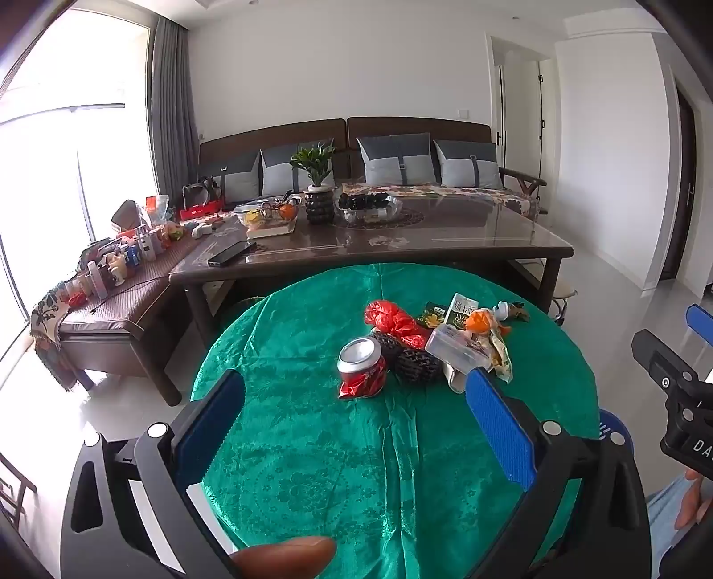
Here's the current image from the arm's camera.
What depth does the camera see pixel <165, 285> at in cm? Format: JSON
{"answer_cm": 81.9}
What distance separates pixel <540, 283> from the camera in cm? Format: JSON
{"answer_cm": 84.8}
What's the camera's distance to pixel <501, 354> in cm? Format: JSON
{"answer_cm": 35.4}
distance camera pixel <332, 515>
I need it in cm. Format: JSON
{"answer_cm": 21.4}
In this picture, how far from the camera is pixel <246, 254> in cm? Format: JSON
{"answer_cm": 75.1}
